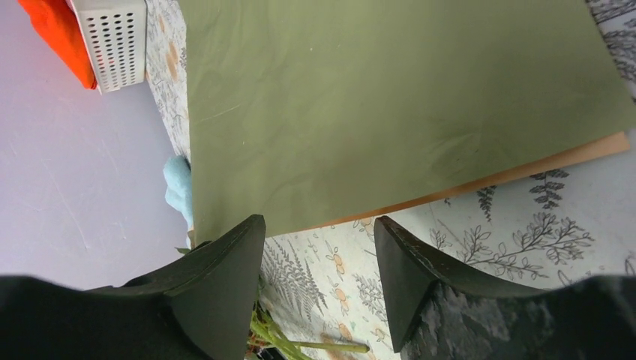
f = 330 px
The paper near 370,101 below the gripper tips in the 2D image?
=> no
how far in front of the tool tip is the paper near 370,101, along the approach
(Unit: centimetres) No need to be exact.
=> 4
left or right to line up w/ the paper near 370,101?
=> right
